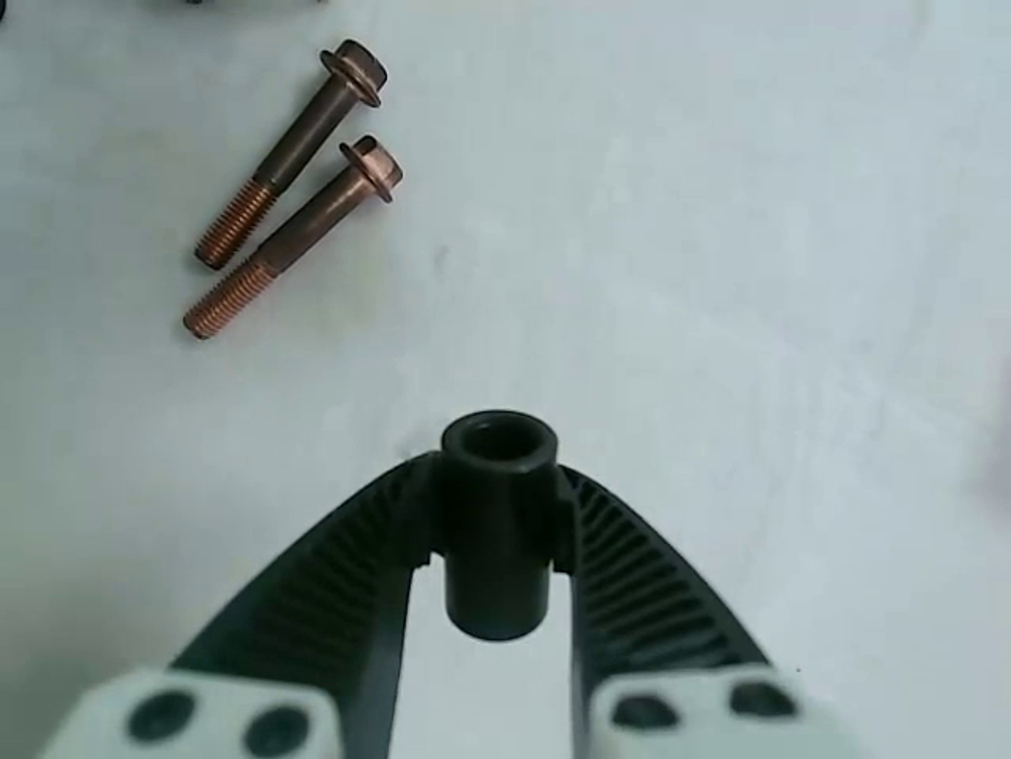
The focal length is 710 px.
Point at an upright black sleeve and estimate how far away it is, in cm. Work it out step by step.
Position in the image: (498, 546)
Endpoints: (505, 411), (505, 641)
Size in the image = 641 - 411 = 230 px
Physical size: about 4.4 cm
Distance from the camera = focal length * physical size / size in the image = 710 * 4.4 / 230 = 13.6 cm
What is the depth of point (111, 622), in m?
0.201
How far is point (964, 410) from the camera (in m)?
0.235
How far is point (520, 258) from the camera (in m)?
0.217
